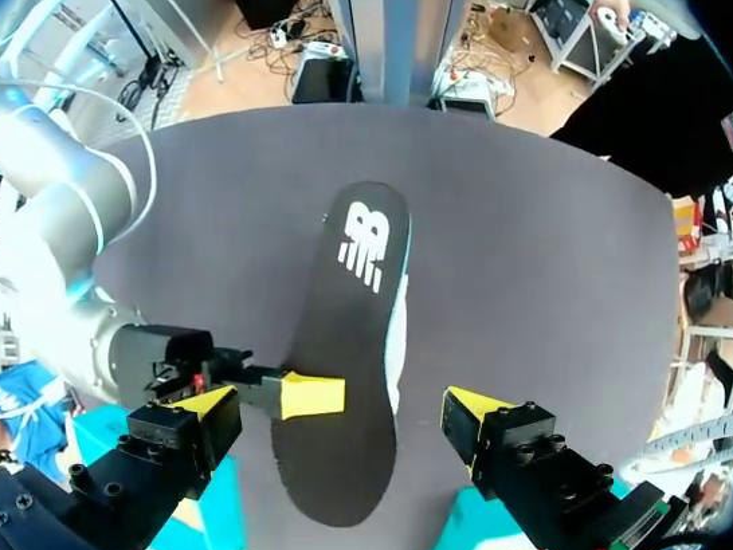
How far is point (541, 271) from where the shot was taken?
0.399m

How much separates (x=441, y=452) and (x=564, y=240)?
1.338ft

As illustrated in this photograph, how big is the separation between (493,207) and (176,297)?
1.819ft

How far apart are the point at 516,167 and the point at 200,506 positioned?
2.427 feet

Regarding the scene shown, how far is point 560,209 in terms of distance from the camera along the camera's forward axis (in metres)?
0.404

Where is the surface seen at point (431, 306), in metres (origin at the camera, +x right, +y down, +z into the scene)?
(0.095, 0.045, 0.403)

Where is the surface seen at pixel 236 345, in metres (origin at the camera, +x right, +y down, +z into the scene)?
(-0.206, 0.112, 0.411)

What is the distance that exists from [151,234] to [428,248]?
19.95 inches

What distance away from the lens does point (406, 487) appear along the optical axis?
0.381 metres

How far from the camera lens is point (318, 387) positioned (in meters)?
0.159

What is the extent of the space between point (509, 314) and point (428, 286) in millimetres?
138

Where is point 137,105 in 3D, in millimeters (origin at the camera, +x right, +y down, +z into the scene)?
(-1682, -1326, 1322)

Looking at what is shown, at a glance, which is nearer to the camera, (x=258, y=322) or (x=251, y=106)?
(x=258, y=322)

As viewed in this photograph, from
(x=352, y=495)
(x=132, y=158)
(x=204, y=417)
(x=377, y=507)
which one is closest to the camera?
(x=204, y=417)

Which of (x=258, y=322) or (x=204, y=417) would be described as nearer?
(x=204, y=417)

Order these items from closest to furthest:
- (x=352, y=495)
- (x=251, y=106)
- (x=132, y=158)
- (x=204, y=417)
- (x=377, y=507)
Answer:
(x=204, y=417) < (x=352, y=495) < (x=377, y=507) < (x=132, y=158) < (x=251, y=106)

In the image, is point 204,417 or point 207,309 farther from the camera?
point 207,309

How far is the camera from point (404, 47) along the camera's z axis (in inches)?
20.49

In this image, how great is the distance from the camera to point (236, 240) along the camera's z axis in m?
0.421

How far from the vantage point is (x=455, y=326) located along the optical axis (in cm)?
39.9

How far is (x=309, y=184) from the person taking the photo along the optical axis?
42.2 cm

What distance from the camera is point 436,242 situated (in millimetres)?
409

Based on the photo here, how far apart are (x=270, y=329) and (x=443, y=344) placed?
261 millimetres
